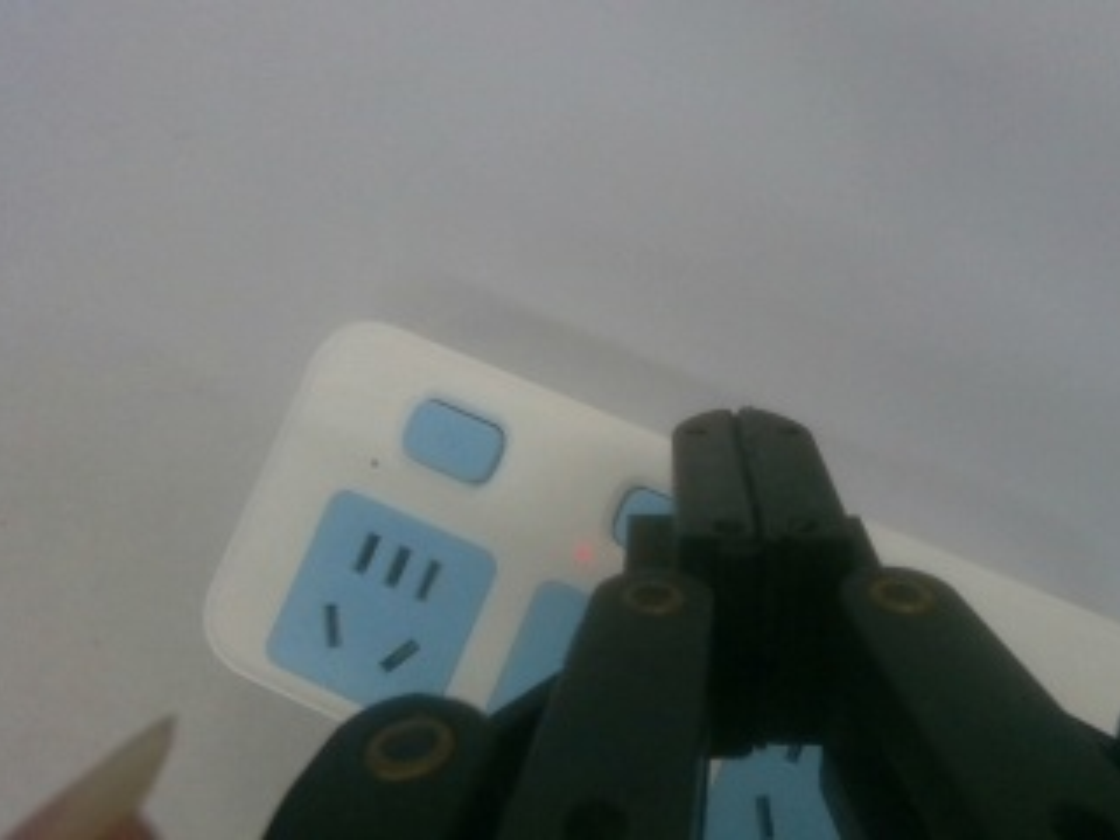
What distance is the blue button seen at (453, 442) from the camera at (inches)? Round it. 5 inches
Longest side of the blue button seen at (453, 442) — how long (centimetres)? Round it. 2 centimetres
